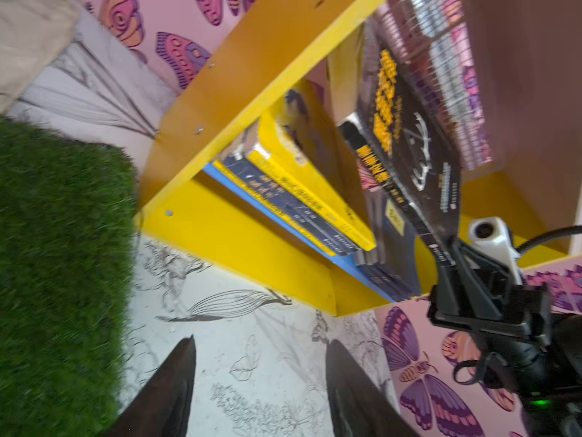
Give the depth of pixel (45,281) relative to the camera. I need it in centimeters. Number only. 16.4
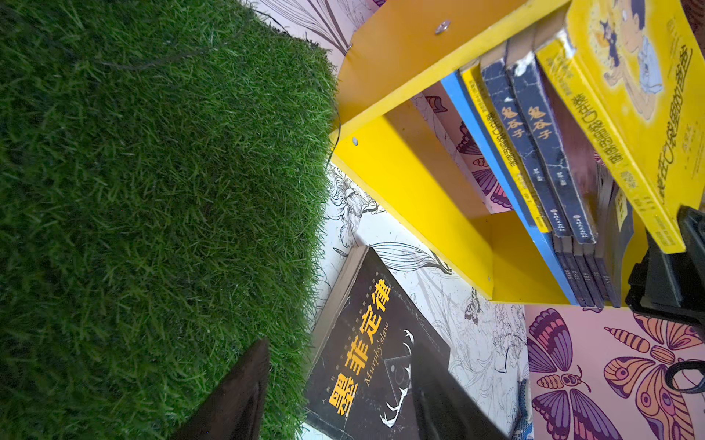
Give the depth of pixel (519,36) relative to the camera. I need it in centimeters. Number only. 13.9
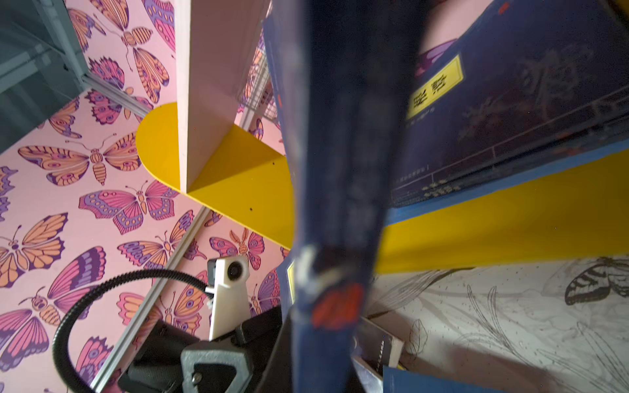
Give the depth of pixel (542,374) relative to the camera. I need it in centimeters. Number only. 20.6
